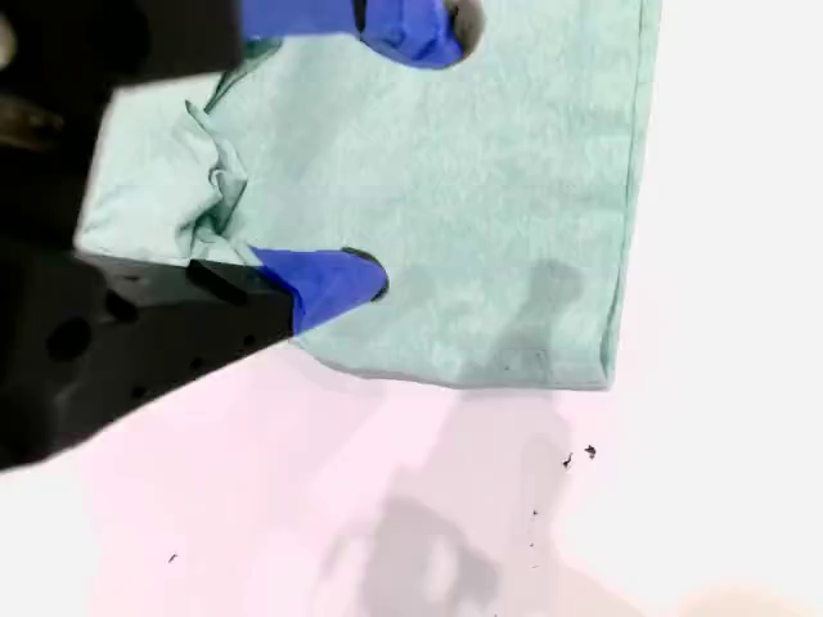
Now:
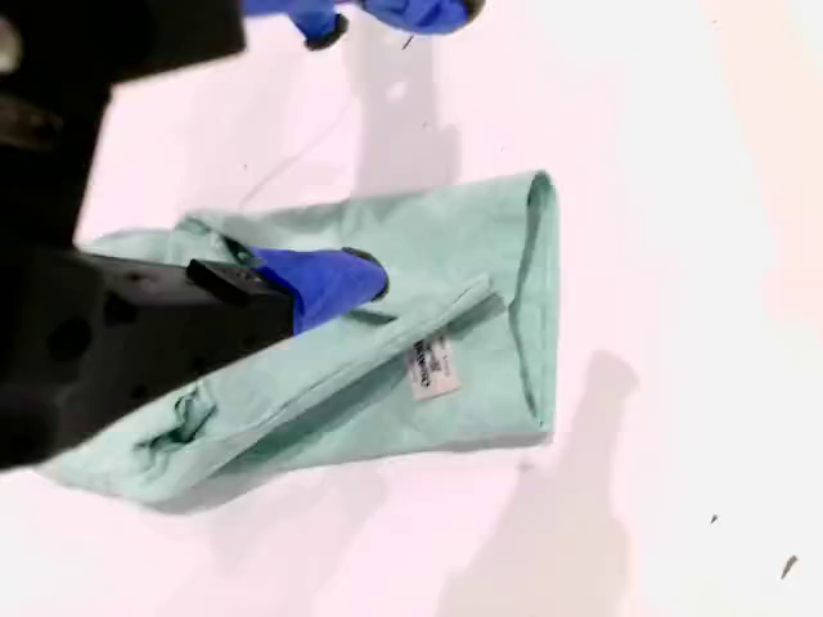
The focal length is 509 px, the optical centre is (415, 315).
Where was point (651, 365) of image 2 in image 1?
[771, 198]
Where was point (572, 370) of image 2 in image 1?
[663, 201]
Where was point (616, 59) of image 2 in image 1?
out of view
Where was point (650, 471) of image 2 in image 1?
[740, 324]
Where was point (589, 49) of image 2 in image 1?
out of view
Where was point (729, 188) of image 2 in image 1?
out of view
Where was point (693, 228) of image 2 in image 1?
out of view
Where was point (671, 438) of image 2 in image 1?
[779, 287]
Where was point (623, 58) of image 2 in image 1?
out of view
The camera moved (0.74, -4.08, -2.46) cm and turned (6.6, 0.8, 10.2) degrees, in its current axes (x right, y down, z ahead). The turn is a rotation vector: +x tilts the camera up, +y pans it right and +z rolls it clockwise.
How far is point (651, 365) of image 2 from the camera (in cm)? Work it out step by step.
Match in image 1: (771, 198)
Lens distortion: small
With the camera's turn undone = (771, 198) rotated by (-6.6, -0.8, -10.2) degrees = (731, 201)
Shift in y = 201 − 365 = -164 px
Pixels from centre = 201 − 315 = -114 px
Depth = (focal length × move down − pixels from centre × move ahead) ÷ shift = (509 × (-4.08) − (-114) × (-2.46)) ÷ (-164) = (-2076.72 − 280.44) ÷ (-164) = -2357.16 ÷ (-164) = 14.4 cm
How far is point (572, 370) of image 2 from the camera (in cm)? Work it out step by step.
Match in image 1: (663, 201)
Lens distortion: small
With the camera's turn undone = (663, 201) rotated by (-6.6, -0.8, -10.2) degrees = (630, 222)
Shift in y = 222 − 370 = -148 px
Pixels from centre = 222 − 315 = -93 px
Depth = (focal length × move down − pixels from centre × move ahead) ÷ shift = (509 × (-4.08) − (-93) × (-2.46)) ÷ (-148) = (-2076.72 − 228.78) ÷ (-148) = -2305.5 ÷ (-148) = 15.6 cm
